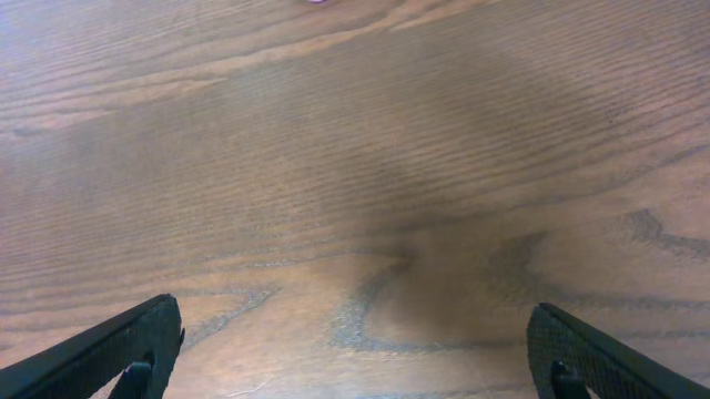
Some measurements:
<question>Point column 555, row 126 is how far from the camera in m? Tell me briefly.</question>
<answer>The distance from the camera to point column 555, row 126 is 0.222 meters.</answer>
<question>Give the depth of point column 135, row 275 relative to the camera. I need it in m. Tell me briefly.</question>
<answer>The distance between the lens and point column 135, row 275 is 0.240 meters.</answer>
<question>Where along the depth axis is point column 276, row 246, counting from the camera in m? Tell me briefly.</question>
<answer>The z-distance from the camera to point column 276, row 246 is 0.228 meters.</answer>
